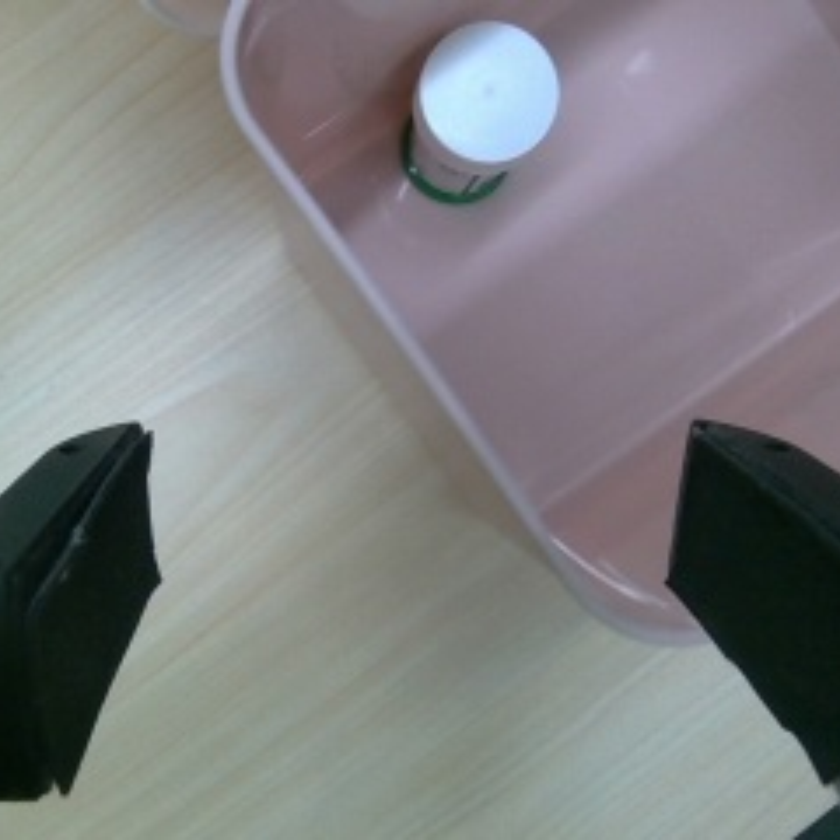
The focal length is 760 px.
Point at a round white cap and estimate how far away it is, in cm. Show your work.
Position in the image: (491, 85)
Edges: (438, 44), (534, 141)
Size in the image = √((534 − 438)² + (141 − 44)²) = 136 px
Actual size ≈ 3.9 cm
Depth = focal length × actual size / size in the image = 760 × 3.9 / 136 = 21.8 cm
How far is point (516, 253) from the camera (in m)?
0.271
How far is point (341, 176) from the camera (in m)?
0.268
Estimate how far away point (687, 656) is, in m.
0.277
